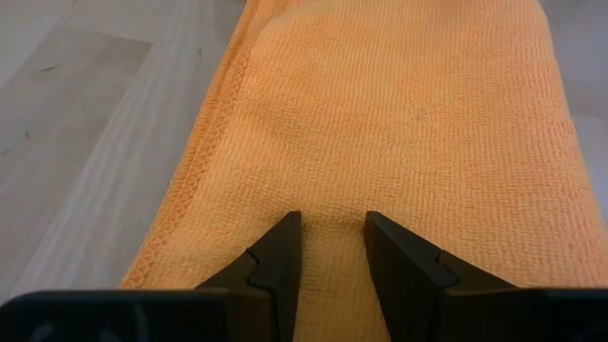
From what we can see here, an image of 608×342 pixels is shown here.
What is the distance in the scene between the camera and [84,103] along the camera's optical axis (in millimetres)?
123

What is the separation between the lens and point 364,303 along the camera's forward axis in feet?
0.31

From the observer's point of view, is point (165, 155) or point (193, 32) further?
point (193, 32)

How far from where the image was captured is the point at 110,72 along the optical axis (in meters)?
0.13

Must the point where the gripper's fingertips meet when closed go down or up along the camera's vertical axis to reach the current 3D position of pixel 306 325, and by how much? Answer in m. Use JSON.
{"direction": "down", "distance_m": 0.027}

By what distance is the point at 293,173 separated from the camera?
11.3 centimetres

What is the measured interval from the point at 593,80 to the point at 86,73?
253mm

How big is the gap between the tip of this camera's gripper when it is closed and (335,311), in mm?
28

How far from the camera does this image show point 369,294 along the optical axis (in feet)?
0.32

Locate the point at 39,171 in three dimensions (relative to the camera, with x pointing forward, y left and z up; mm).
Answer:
(108, 95, 1)

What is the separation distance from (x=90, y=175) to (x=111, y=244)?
0.03 meters

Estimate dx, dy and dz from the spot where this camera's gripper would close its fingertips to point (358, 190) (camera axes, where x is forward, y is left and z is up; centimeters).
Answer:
(0.2, -0.9, 1.3)

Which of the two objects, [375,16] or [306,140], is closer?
[306,140]

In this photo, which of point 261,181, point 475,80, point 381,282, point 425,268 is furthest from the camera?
point 475,80

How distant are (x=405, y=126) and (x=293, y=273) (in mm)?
76

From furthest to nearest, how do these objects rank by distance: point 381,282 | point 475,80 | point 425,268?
point 475,80
point 381,282
point 425,268

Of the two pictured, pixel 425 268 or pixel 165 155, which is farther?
pixel 165 155

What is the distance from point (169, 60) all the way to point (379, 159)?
103 millimetres

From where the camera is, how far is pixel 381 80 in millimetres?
134

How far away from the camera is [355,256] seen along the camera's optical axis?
10.2 centimetres

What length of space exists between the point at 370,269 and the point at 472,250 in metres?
0.04

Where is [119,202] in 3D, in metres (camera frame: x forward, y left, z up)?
(0.106, 0.065, -0.010)

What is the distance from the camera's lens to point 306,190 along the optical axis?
0.11 m

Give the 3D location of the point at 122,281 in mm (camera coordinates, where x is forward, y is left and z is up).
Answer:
(94, 57, -33)

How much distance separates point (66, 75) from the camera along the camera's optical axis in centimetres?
12.8

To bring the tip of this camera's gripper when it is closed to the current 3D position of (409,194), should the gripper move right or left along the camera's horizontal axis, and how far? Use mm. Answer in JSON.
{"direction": "right", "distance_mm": 28}

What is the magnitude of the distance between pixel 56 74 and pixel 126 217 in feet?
0.25
